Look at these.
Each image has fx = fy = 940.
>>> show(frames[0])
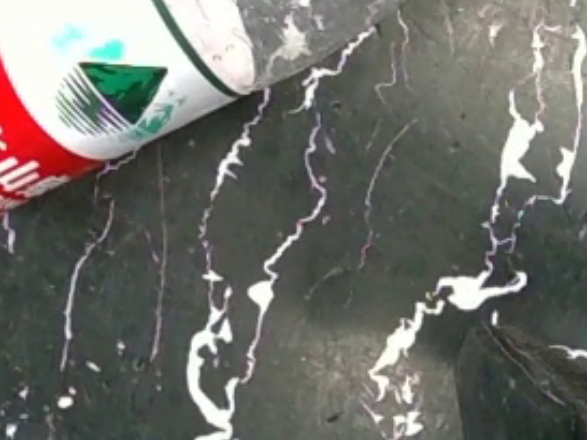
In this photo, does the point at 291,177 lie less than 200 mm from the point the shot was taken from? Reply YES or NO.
NO
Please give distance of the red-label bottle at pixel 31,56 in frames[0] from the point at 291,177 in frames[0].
Approximately 81 mm.
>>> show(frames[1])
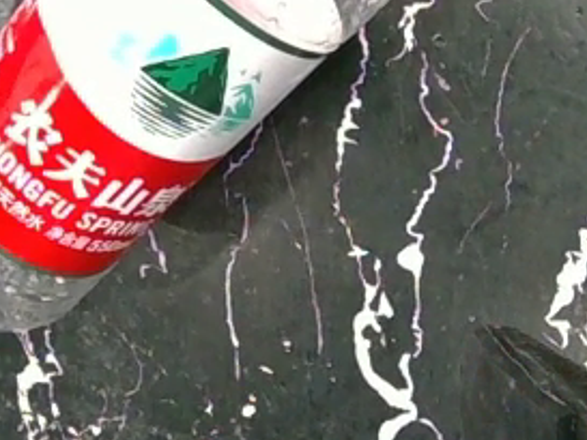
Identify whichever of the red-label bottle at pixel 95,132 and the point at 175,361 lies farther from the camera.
Farther: the point at 175,361
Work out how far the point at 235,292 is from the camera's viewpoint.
Looks like 270 mm.
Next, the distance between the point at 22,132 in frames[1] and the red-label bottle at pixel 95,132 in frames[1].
It's about 19 mm.
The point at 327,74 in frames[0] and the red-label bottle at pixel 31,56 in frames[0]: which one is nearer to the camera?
It looks like the red-label bottle at pixel 31,56 in frames[0] is nearer.
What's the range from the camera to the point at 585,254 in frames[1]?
Approximately 221 mm.
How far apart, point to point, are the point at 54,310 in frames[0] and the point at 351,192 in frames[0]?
Approximately 97 mm.
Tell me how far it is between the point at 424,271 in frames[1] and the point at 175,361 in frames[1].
About 88 mm, straight-line.
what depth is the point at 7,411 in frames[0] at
Estimated at 284 mm.
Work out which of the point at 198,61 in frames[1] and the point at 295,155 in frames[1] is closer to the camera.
The point at 198,61 in frames[1] is closer to the camera.
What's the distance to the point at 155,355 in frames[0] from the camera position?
The camera is 270 mm from the point at 155,355 in frames[0].
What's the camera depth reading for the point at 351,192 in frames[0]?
252 mm from the camera.
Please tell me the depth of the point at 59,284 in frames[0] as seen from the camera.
I'd estimate 276 mm.
